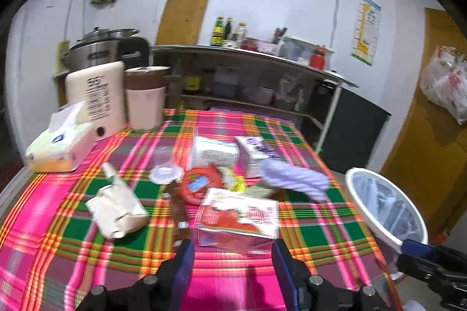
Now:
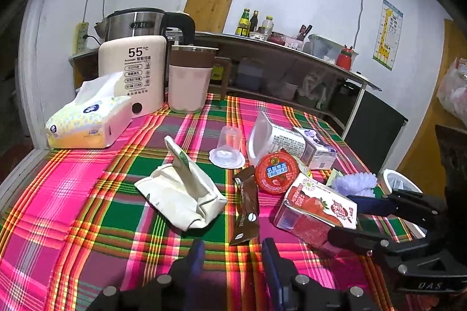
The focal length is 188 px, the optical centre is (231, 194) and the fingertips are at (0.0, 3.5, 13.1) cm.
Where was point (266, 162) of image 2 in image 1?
[186, 178]
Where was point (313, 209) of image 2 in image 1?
[225, 223]
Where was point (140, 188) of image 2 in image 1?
[89, 206]
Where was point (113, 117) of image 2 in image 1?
[76, 145]
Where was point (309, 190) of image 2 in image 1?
[221, 203]
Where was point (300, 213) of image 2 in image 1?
[210, 231]
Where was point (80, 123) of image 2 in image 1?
[50, 152]
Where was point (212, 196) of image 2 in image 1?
[123, 213]
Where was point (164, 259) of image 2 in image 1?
[98, 262]
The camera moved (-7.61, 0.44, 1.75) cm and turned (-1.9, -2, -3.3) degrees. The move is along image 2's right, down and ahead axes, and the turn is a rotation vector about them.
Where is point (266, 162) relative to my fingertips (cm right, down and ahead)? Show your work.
Same point in image 1: (186, 178)
Lens distortion: small
With the camera's turn undone = (186, 178) rotated by (1.9, 2, 3.3) degrees = (194, 169)
Parallax in x = 194 - 266 = -72 px
Pixels from centre = 194 - 231 = -37 px
Depth = (focal length × move right - pixels from centre × move ahead) / parallax = (188 × (-7.61) - (-37) × 1.75) / (-72) = (-1430.68 - (-64.75)) / (-72) = -1365.93 / (-72) = 19.0 cm
Right of the camera ≈ 3.5 cm
Down from the camera ≈ -3.4 cm
Offset = (right, down, depth) - fingertips = (3.5, -3.4, 19.0) - (0.0, 3.5, 13.1) = (3.5, -6.9, 5.9) cm
Would the fingertips close on that exact spot? no
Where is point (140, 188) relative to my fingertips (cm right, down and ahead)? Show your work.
Same point in image 1: (89, 206)
Lens distortion: too large to triangulate
Estimated depth ≈ 16.5 cm
Right of the camera ≈ -8.8 cm
Down from the camera ≈ -0.6 cm
Offset = (right, down, depth) - fingertips = (-8.8, -0.6, 16.5) - (0.0, 3.5, 13.1) = (-8.8, -4.1, 3.4) cm
Would the fingertips close on that exact spot? no
